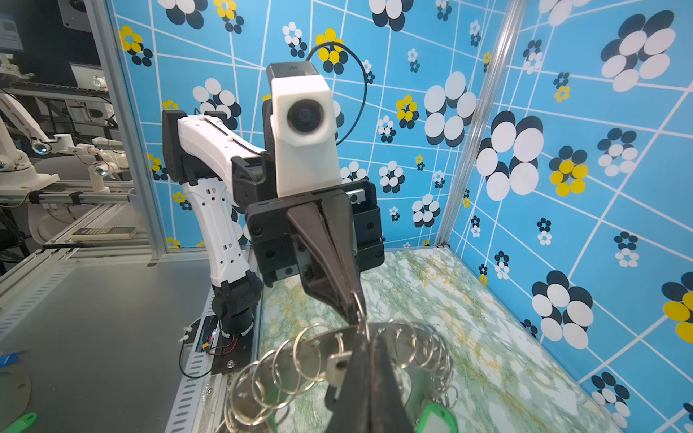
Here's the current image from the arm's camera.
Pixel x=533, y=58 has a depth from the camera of 678 millimeters.
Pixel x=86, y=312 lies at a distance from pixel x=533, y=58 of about 1232 millimeters.
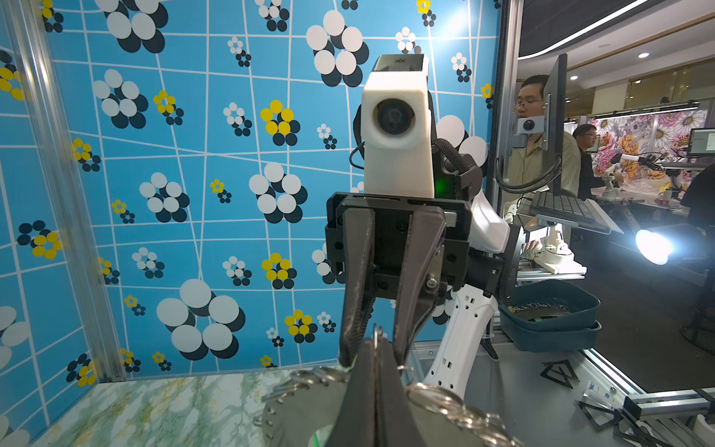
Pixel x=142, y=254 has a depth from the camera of 619 millimeters.
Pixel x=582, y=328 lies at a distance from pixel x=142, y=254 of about 1166 millimeters.
